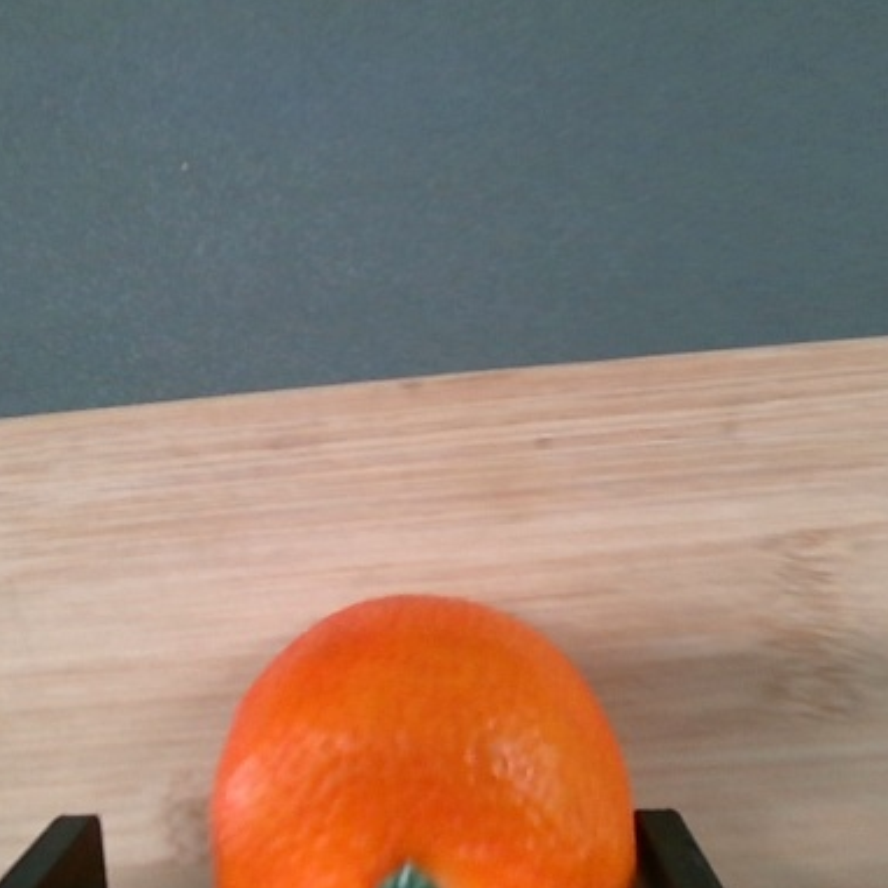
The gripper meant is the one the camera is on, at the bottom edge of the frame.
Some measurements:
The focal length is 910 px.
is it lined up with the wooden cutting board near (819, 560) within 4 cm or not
No
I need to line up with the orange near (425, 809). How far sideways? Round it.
Should be 1 cm to the right.
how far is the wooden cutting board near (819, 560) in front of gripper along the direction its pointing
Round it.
It's 1 cm.
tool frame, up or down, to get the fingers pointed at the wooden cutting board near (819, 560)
You'd move up.
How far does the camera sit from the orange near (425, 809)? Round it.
About 12 cm.
